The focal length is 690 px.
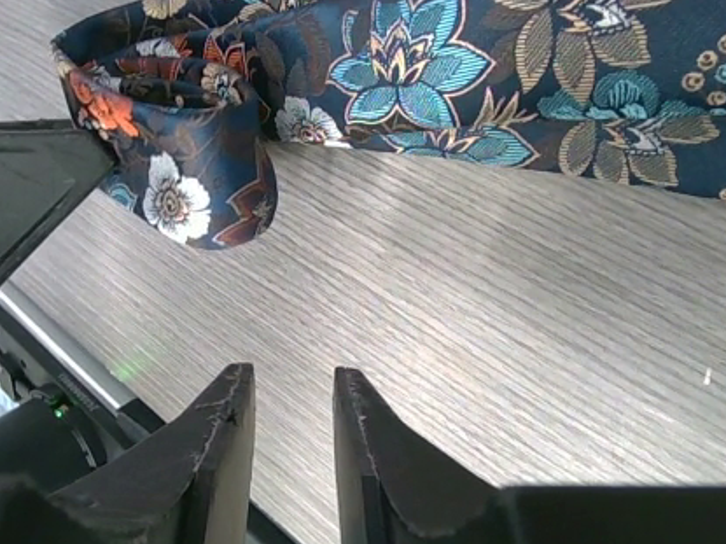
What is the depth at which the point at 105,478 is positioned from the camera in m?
0.080

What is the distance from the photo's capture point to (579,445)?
0.173 meters

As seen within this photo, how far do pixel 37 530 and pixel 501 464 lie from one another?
170 millimetres

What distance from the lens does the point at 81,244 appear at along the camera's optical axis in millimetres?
299

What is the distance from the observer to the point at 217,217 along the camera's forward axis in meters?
0.159

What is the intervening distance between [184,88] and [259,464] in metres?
0.168

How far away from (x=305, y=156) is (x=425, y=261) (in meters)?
0.045

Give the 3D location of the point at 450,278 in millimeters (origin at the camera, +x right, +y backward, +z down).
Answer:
(22, -177, 2)

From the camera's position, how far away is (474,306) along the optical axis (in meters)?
0.176

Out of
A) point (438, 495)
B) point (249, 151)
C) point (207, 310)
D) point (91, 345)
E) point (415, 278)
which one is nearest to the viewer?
point (438, 495)

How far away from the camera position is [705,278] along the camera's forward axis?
0.138 meters

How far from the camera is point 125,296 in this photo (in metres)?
0.293

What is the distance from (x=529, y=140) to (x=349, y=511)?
0.260 feet

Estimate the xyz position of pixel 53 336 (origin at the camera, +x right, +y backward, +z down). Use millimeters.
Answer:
(-173, -368, 36)

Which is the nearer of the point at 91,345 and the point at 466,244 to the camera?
the point at 466,244

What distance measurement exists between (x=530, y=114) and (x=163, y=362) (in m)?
0.215

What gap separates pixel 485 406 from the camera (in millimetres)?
187

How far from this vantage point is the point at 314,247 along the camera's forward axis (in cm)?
20.4

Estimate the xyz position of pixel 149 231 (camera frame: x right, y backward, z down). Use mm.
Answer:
(-82, -259, -16)

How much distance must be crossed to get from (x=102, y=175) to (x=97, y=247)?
12.4 cm

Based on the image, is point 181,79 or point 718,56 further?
point 181,79

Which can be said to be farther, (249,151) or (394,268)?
(394,268)

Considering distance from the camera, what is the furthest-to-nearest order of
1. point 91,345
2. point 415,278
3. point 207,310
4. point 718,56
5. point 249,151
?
point 91,345 → point 207,310 → point 415,278 → point 249,151 → point 718,56
